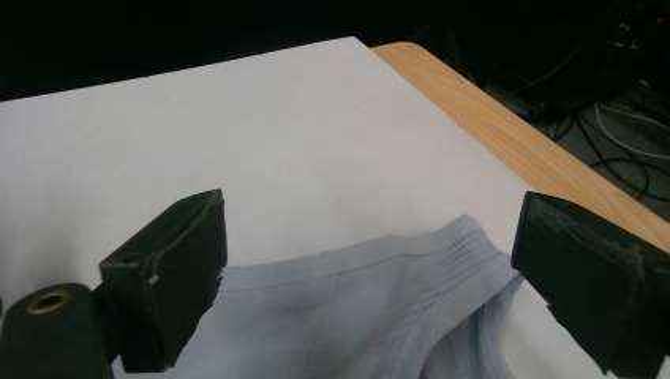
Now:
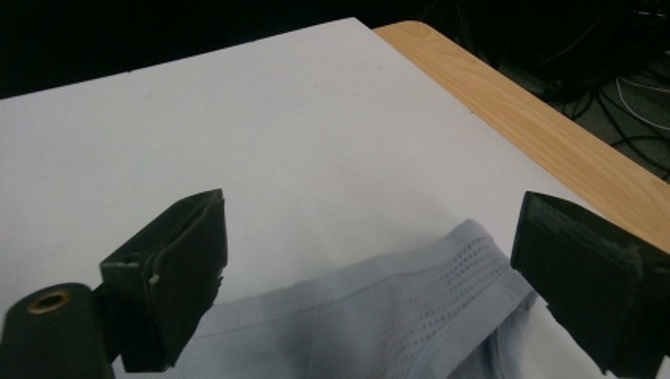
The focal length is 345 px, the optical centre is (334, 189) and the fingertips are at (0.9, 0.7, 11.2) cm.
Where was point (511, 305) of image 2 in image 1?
[497, 287]
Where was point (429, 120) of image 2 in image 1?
[420, 131]
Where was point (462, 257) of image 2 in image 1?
[457, 246]
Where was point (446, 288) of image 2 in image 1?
[442, 270]
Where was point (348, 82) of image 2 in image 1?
[347, 95]
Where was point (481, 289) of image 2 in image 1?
[471, 273]
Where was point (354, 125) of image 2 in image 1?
[352, 132]
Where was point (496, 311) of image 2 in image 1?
[484, 291]
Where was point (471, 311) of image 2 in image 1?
[462, 290]
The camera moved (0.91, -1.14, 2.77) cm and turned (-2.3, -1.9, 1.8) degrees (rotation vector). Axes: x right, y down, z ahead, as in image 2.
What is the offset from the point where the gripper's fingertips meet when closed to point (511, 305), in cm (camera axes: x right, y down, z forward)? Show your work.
Match in image 1: (497, 287)
Lens distortion: small
With the camera's turn undone = (497, 287) rotated by (2.3, 1.9, -1.8) degrees = (512, 268)
Parallax in y = 268 - 305 = -37 px
Pixels from centre = 268 - 189 = 79 px
Depth = (focal length * move down - pixels from centre * move ahead) / parallax = (345 * (-1.14) - 79 * 2.77) / (-37) = (-393.3 - 218.83) / (-37) = -612.13 / (-37) = 16.5 cm
Right of the camera = (x - centre x) * depth / focal length = (511 - 334) * 16.5 / 345 = 8.5 cm
Down from the camera = (y - centre y) * depth / focal length = (305 - 189) * 16.5 / 345 = 5.5 cm
Offset = (right, down, depth) - fingertips = (8.5, 5.5, 16.5) - (0.9, 0.7, 11.2) = (7.6, 4.8, 5.3) cm
Would closing now pinch that exact spot? no
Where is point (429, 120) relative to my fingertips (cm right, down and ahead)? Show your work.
Match in image 1: (420, 131)
Lens distortion: small
With the camera's turn undone = (420, 131) rotated by (2.3, 1.9, -1.8) degrees = (431, 113)
Parallax in y = 113 - 120 = -7 px, too small to triangulate
Depth ~ 28.8 cm
Right of the camera = (x - centre x) * depth / focal length = (429 - 334) * 28.8 / 345 = 7.9 cm
Down from the camera = (y - centre y) * depth / focal length = (120 - 189) * 28.8 / 345 = -5.8 cm
Offset = (right, down, depth) - fingertips = (7.9, -5.8, 28.8) - (0.9, 0.7, 11.2) = (7.0, -6.5, 17.6) cm
Would closing now pinch that exact spot? no
